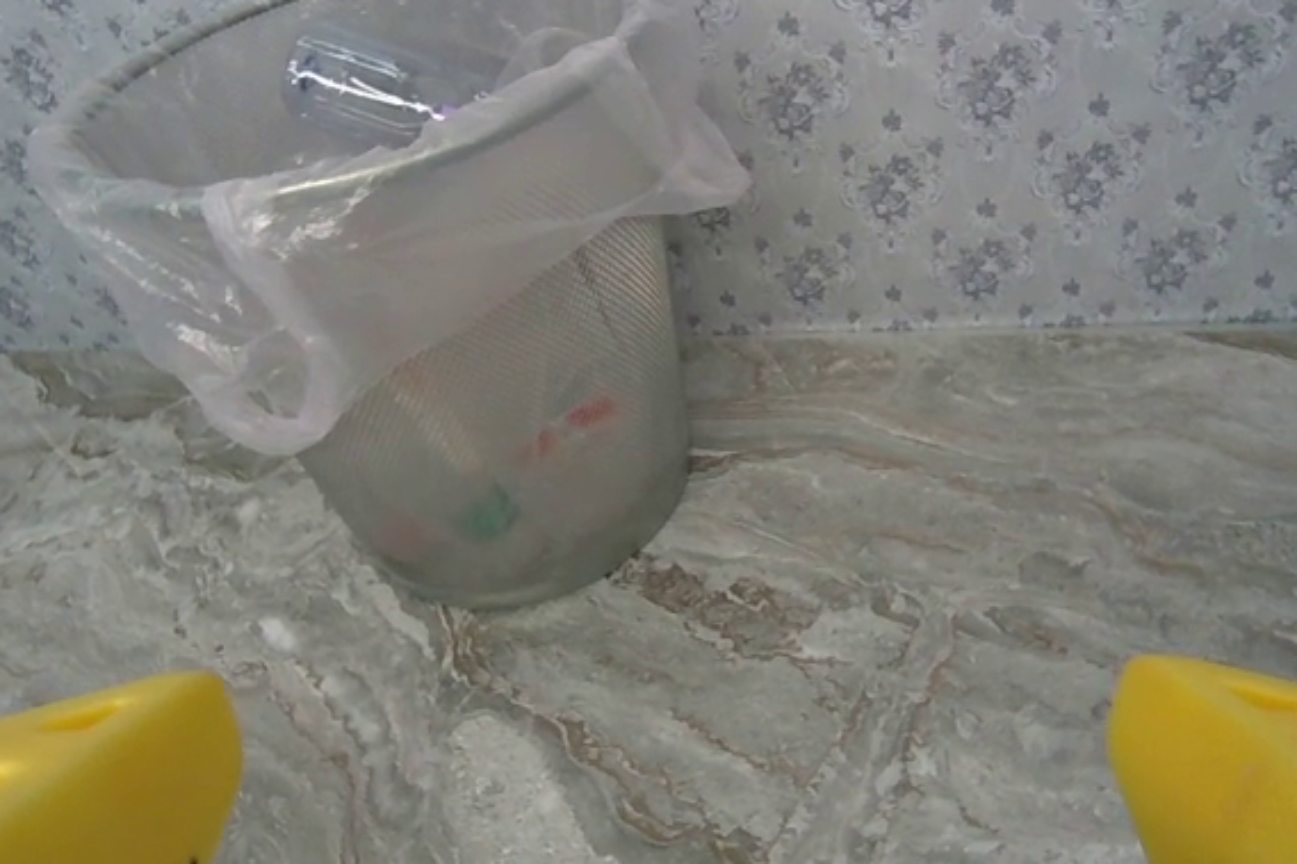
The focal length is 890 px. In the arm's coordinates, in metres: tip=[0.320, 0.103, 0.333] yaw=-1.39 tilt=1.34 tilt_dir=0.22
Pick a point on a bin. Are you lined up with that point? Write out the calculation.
Bin: at (529, 434)
Where the gripper would land if it went straight down: below the image
Error right in the image ~ -0.096 m
Error up in the image ~ 0.253 m
Image right, in the arm's axes = (cos(yaw), sin(yaw)) = (cos(-1.39), sin(-1.39)) = (0.180, -0.984)
Image up, in the arm's axes = (-sin(yaw), cos(yaw)) = (0.984, 0.180)
Move = error right * image right + error up * image up = -0.096 * (0.180, -0.984) + 0.253 * (0.984, 0.180) = (0.232, 0.140) m
New position = tip + move = (0.320, 0.103) + (0.232, 0.140) = (0.552, 0.243) m
Distance to move = sqrt(0.232**2 + 0.140**2) = 0.271 m
Lined up (within 0.02 m)? 0.271 >= 0.02, so no
